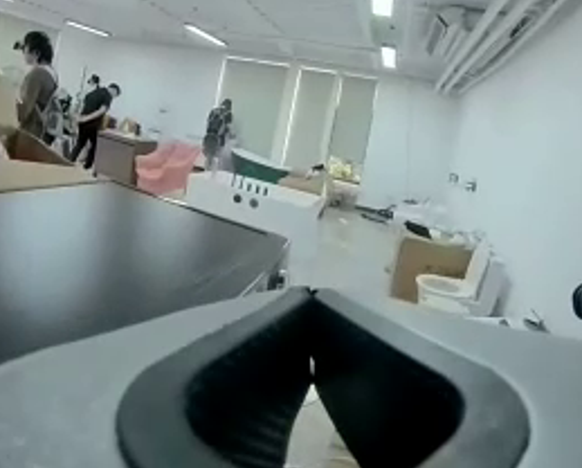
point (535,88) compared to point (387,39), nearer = point (535,88)
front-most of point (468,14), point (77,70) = point (468,14)
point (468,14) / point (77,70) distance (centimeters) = 619
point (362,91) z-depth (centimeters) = 477
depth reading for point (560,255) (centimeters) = 172
